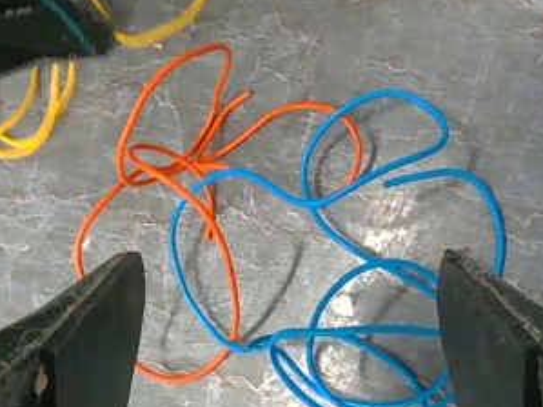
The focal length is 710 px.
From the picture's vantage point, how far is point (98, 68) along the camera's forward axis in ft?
0.849

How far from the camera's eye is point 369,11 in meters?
0.212

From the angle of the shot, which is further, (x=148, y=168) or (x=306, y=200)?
(x=148, y=168)

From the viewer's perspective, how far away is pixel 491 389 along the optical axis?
0.111m

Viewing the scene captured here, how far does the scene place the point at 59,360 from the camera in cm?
9.7

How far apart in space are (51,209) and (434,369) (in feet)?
0.487

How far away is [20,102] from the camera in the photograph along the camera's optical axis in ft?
0.903

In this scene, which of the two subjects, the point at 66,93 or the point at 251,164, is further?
the point at 66,93

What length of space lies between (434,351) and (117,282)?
3.81 inches

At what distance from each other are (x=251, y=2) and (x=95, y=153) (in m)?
0.077

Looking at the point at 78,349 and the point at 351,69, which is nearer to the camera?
the point at 78,349

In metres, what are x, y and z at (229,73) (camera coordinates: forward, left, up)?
(0.232, 0.014, 0.042)

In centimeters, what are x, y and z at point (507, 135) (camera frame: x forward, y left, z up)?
(18.8, -6.3, 1.8)

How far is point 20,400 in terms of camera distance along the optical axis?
3.33 inches

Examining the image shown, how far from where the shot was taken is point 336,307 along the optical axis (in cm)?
20.4

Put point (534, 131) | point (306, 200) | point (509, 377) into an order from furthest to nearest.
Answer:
point (306, 200) > point (534, 131) > point (509, 377)

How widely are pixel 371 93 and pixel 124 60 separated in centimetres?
10.0

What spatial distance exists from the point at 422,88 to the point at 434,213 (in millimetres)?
36

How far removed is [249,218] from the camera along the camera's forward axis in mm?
221

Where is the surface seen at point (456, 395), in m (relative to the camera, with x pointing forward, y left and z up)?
(0.134, -0.035, -0.036)

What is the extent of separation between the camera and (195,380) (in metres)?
0.222

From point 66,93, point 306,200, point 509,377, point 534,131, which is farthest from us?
point 66,93

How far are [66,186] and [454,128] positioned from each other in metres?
0.141
